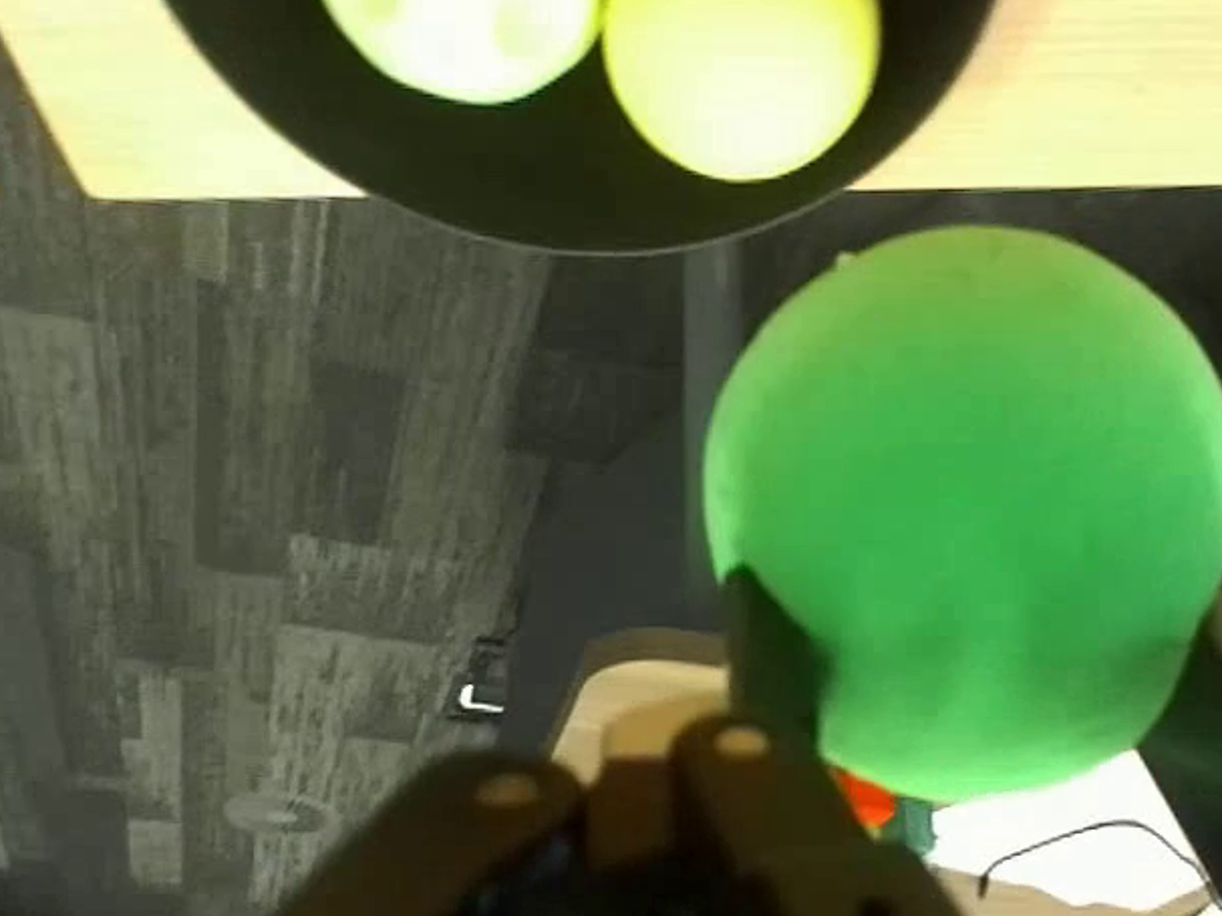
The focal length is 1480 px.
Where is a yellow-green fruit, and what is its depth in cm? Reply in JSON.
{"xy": [739, 9], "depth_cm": 30.0}
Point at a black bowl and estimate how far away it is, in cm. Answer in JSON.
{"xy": [534, 170], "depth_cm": 34.7}
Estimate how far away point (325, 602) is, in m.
1.917
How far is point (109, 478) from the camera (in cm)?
173.8
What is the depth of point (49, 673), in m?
2.104
